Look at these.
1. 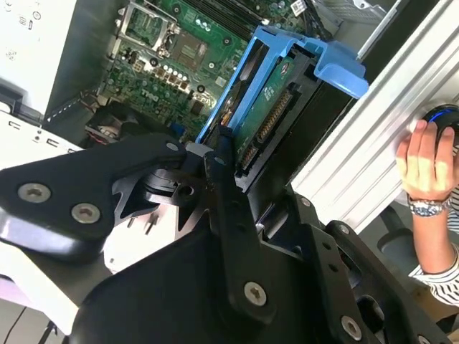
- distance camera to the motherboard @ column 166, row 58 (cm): 39.2
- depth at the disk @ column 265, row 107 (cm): 12.7
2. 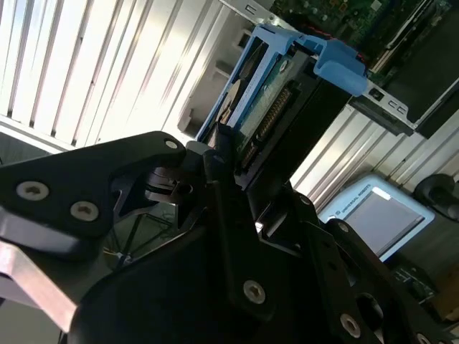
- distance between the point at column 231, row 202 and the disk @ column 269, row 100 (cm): 5.7
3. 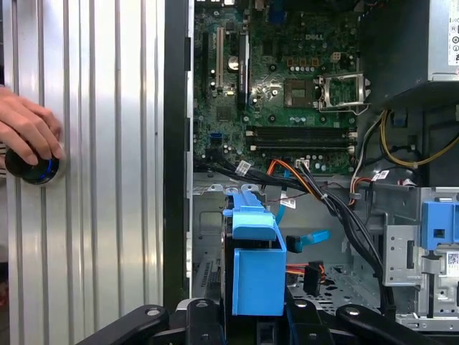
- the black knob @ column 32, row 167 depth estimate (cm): 39.1
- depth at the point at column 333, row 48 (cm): 41.7
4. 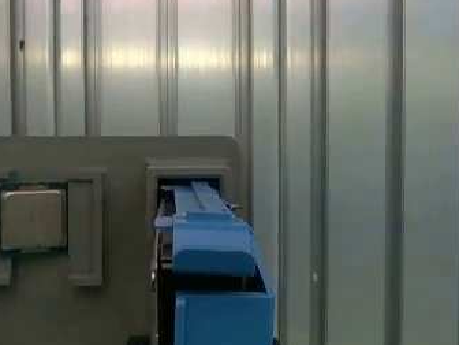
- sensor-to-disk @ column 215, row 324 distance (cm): 11.7
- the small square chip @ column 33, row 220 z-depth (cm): 26.5
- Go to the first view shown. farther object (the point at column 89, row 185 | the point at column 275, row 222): point at column 275, row 222
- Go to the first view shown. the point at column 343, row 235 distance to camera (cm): 11.3
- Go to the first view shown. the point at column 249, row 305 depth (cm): 6.1
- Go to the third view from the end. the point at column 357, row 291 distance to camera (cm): 9.5
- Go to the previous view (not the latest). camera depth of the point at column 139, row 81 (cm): 43.8
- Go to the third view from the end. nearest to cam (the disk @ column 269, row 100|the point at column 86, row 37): disk @ column 269, row 100
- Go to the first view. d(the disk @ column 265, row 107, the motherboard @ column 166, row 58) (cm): 31.2
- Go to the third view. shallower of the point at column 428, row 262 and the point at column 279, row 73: point at column 428, row 262
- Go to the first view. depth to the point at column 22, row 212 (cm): 6.0
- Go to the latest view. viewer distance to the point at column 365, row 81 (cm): 29.6
